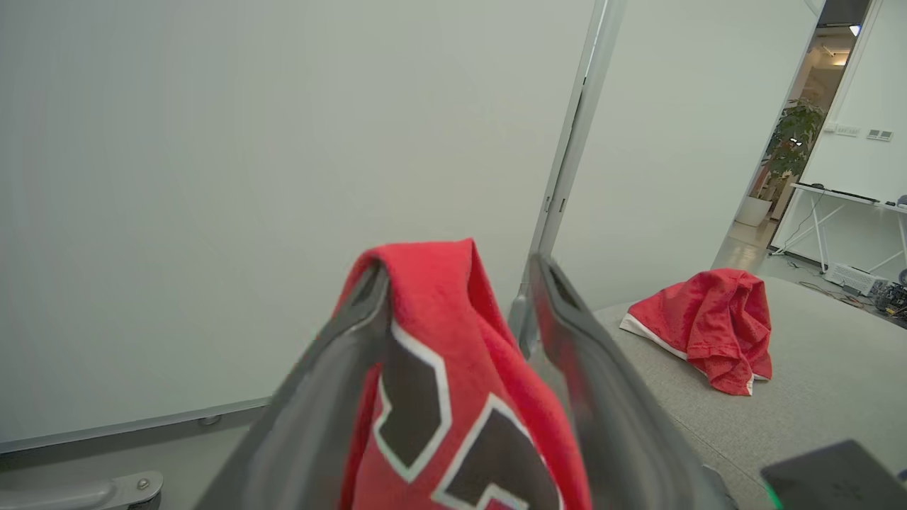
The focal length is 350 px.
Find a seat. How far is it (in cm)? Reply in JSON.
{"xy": [815, 396], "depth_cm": 45.8}
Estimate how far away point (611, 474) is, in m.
0.062
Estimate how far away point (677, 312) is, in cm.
51.4
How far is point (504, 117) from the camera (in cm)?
66.5
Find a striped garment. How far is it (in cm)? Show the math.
Location: (708, 326)
Endpoints: (688, 362), (746, 272)
Span in the image = sqrt((746 - 688)^2 + (362 - 272)^2) = 107 px
Actual span ≈ 14.9 cm
Distance from the camera = focal length * actual span / span in the image = 350 * 14.9 / 107 = 48.7 cm
